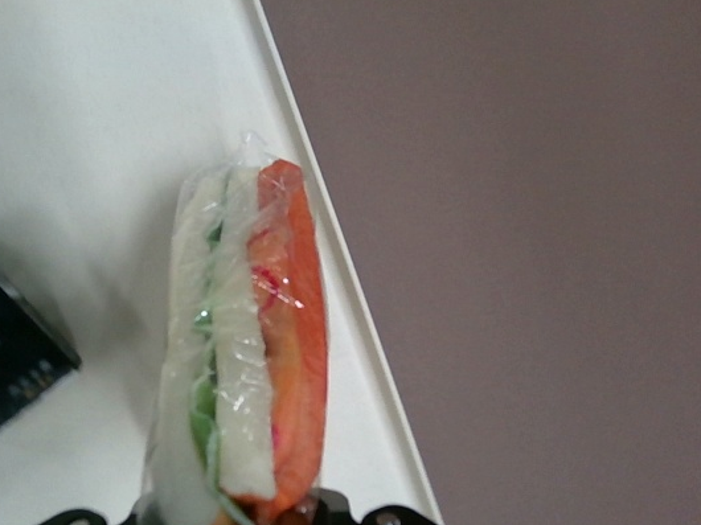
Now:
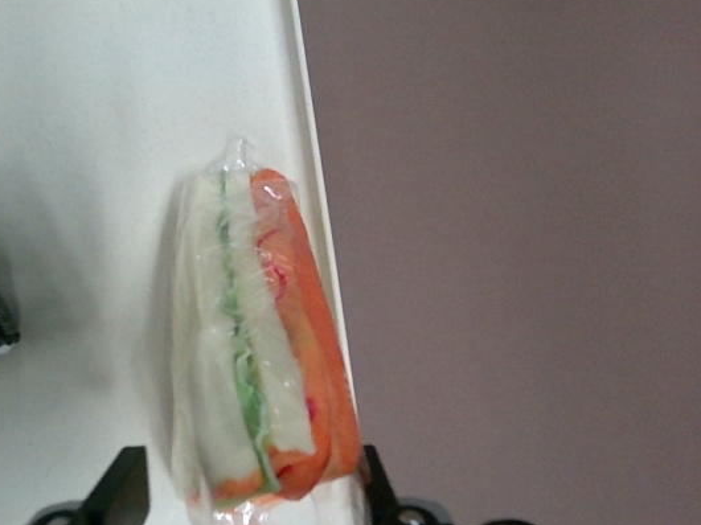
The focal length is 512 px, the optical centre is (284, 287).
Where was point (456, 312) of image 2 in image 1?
[459, 249]
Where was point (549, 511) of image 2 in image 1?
[572, 406]
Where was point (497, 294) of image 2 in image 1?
[494, 223]
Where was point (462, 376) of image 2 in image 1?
[474, 305]
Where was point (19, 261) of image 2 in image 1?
[61, 292]
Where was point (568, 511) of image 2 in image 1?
[589, 402]
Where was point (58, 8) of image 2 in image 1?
[35, 49]
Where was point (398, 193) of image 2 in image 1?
[385, 151]
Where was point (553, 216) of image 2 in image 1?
[533, 138]
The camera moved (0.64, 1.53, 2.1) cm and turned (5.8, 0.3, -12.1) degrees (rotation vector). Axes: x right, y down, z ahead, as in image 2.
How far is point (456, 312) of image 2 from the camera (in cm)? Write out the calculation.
Match in image 1: (459, 249)
Lens distortion: small
Corrected for the turn = (459, 249) rotated by (-5.8, -0.3, 12.1) degrees = (455, 338)
Shift in y = 338 - 312 = 26 px
Pixels from centre = 338 - 287 = 51 px
Depth = (focal length · move down - pixels from centre · move ahead) / shift = (512 · 1.53 - 51 · 2.1) / 26 = (783.36 - 107.1) / 26 = 676.26 / 26 = 26.0 cm
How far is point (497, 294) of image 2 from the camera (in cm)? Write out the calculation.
Match in image 1: (494, 223)
Lens distortion: small
Corrected for the turn = (494, 223) rotated by (-5.8, -0.3, 12.1) degrees = (494, 320)
Shift in y = 320 - 294 = 26 px
Pixels from centre = 320 - 287 = 33 px
Depth = (focal length · move down - pixels from centre · move ahead) / shift = (512 · 1.53 - 33 · 2.1) / 26 = (783.36 - 69.3) / 26 = 714.06 / 26 = 27.5 cm
